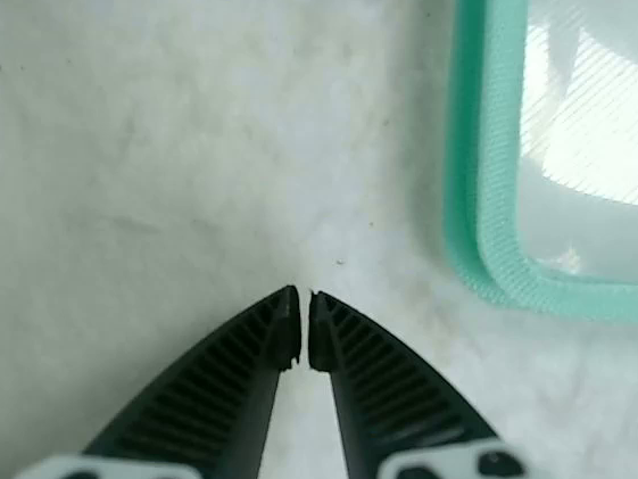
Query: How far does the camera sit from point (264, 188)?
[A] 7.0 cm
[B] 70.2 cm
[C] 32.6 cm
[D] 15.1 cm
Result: D
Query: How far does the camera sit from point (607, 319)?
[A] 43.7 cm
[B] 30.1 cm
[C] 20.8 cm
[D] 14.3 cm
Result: D
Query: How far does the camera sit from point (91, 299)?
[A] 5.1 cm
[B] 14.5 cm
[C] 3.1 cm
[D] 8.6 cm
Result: B
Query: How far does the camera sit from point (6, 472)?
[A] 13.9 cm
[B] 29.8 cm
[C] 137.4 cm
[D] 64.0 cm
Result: A
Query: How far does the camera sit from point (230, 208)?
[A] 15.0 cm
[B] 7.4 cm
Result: A
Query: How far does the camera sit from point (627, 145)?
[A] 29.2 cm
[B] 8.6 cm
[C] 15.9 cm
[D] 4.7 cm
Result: C
